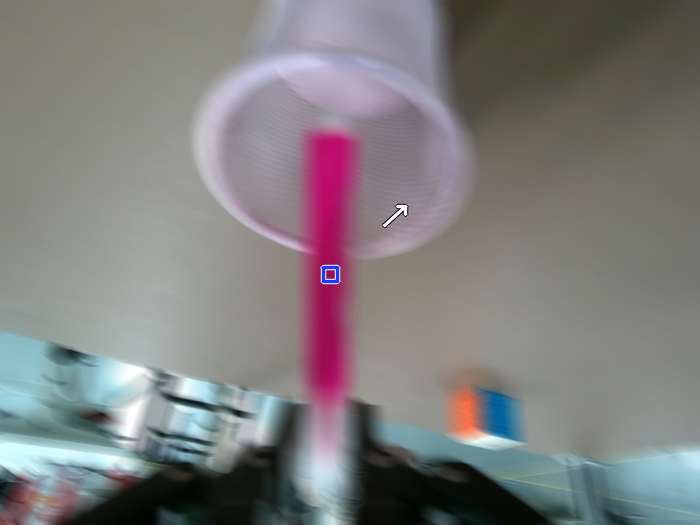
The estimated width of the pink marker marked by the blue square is 13 millimeters.
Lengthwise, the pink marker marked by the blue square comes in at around 129 millimeters.
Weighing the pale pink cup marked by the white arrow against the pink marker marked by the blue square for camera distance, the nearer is the pink marker.
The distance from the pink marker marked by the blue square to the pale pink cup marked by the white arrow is 62 millimeters.
